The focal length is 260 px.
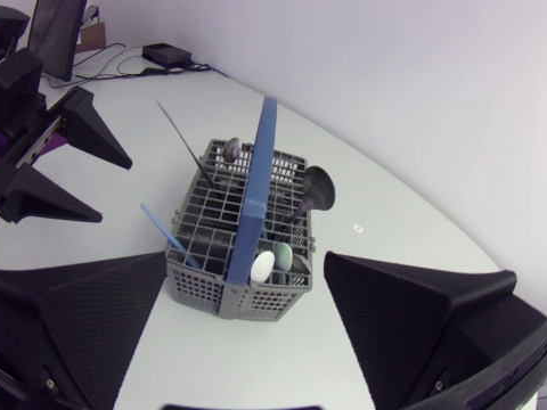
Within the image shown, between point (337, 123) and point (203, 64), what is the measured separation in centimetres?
57.5

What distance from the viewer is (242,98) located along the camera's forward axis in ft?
2.515

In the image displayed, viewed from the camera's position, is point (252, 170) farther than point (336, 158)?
No

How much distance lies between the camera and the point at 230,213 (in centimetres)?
28.2

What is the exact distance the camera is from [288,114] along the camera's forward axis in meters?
0.756

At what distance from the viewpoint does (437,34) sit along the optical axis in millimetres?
412

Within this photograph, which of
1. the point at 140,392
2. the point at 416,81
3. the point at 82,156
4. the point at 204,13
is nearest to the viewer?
the point at 140,392

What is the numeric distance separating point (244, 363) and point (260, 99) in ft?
2.427

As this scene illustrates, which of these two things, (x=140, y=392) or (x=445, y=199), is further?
(x=445, y=199)

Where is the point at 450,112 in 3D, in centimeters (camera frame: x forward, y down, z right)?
(49.0, -21.4, 43.5)

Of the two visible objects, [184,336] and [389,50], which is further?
[389,50]

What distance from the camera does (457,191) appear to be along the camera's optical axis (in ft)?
1.847

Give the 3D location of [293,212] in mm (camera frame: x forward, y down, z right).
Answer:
(311, 9, 24)

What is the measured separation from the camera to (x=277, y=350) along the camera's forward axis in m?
0.302

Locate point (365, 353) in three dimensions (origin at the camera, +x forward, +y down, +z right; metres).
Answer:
(0.071, 0.049, 0.031)

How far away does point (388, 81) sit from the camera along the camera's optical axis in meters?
0.558

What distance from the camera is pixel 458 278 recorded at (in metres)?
0.052

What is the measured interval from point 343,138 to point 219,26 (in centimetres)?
61.8

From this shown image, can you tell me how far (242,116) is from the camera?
2.245 ft

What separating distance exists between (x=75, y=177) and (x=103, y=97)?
1.268 ft

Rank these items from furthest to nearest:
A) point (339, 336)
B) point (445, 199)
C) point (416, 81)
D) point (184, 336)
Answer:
point (445, 199) → point (416, 81) → point (339, 336) → point (184, 336)

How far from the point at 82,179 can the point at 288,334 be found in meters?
0.461

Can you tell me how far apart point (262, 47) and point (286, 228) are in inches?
27.38
